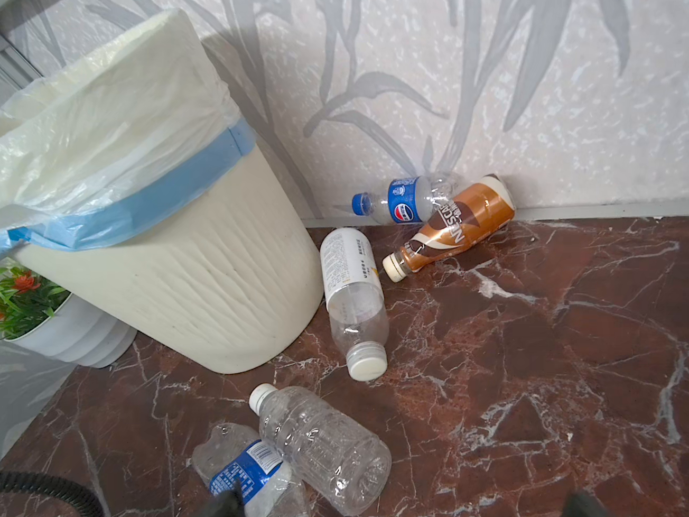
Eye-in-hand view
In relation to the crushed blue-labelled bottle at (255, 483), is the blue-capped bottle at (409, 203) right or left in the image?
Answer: right
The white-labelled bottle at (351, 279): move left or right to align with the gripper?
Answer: right
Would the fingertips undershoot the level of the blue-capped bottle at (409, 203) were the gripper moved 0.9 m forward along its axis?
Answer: nope
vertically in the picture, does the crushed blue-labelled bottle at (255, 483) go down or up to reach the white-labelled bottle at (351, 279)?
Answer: up
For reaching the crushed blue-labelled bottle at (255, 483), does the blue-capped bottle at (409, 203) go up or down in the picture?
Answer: down
